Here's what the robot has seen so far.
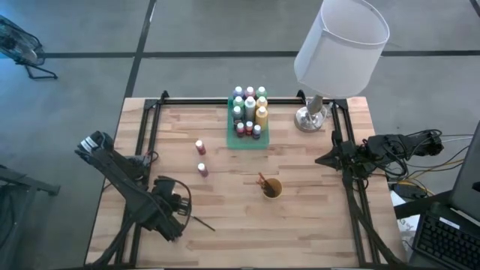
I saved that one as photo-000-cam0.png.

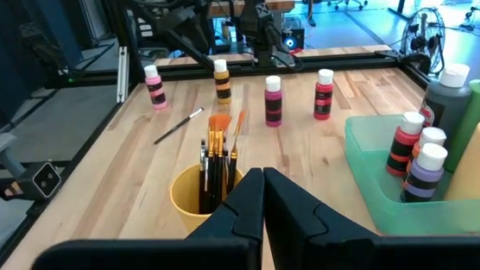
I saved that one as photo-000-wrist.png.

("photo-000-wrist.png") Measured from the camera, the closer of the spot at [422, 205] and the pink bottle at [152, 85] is the spot at [422, 205].
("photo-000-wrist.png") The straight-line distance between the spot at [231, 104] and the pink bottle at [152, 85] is 182 mm.
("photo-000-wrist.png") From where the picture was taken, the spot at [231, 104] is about 658 mm away.
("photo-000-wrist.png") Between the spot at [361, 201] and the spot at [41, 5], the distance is 3644 mm.
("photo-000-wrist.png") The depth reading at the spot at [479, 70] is 2460 mm.
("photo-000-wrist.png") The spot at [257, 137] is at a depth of 540 mm.
